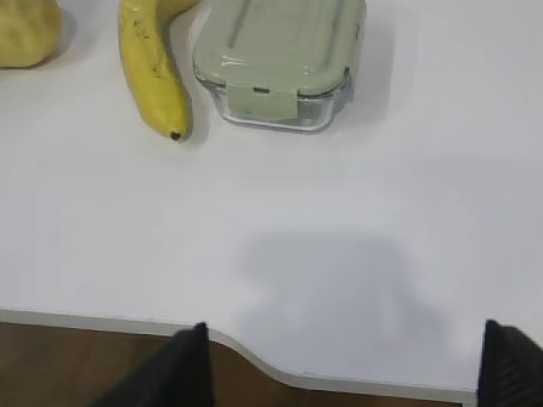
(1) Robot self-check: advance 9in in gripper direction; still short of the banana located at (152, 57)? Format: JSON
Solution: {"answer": true}
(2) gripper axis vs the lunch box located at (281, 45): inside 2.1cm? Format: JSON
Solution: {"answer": false}
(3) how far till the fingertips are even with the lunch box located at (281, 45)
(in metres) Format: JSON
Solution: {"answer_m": 0.323}
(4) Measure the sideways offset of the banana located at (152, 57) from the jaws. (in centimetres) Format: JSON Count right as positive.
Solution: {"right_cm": -13.0}
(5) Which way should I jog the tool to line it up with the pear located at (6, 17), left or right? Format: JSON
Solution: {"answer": "left"}
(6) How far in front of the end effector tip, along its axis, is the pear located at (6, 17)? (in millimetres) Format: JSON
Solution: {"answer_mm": 358}
